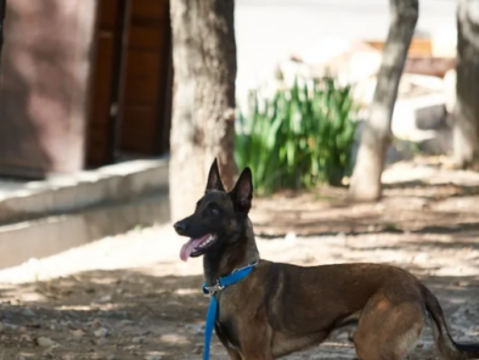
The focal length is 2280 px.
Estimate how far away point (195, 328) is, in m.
15.068
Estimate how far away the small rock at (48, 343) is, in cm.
1384.2
